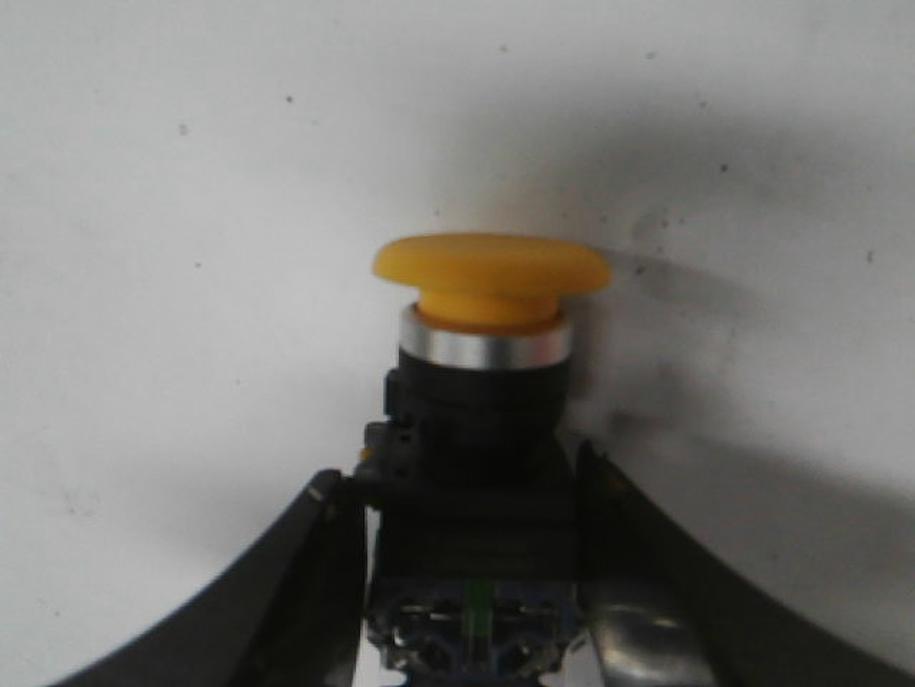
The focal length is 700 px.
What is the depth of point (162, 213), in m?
0.141
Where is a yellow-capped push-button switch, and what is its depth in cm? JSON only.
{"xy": [483, 282], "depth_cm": 10.1}
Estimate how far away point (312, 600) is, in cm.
8.5
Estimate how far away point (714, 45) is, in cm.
12.2
